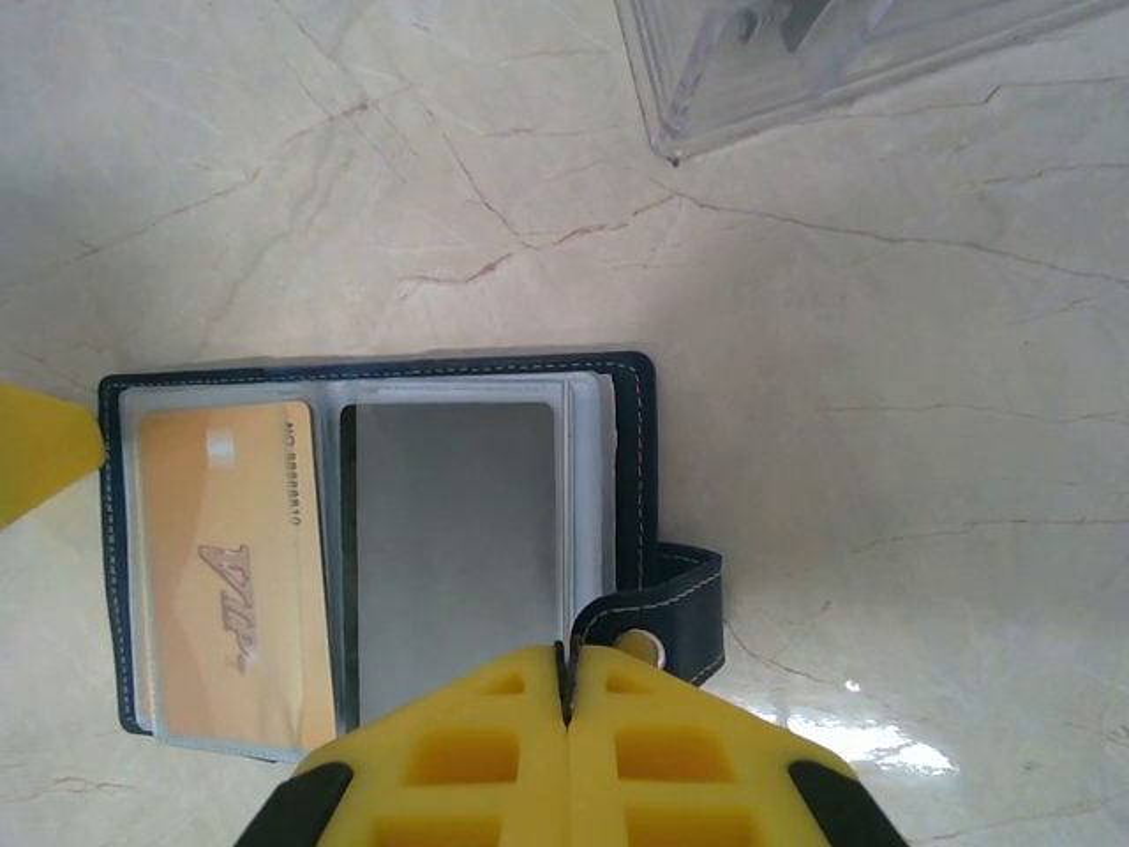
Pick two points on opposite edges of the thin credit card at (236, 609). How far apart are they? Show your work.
Actual size: about 8.9 cm
Opposite edges: (221, 408), (247, 746)
Size in the image = sqrt((247 - 221)^2 + (746 - 408)^2) = 339 px
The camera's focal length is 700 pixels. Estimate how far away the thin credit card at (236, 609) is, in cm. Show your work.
Distance from the camera = focal length * actual size / size in the image = 700 * 8.9 / 339 = 18.4 cm
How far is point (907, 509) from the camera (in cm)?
13.7
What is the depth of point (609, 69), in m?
0.15
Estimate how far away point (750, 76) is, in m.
0.14
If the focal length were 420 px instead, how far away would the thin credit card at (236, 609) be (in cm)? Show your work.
Distance from the camera = focal length * actual size / size in the image = 420 * 8.9 / 339 = 11.0 cm
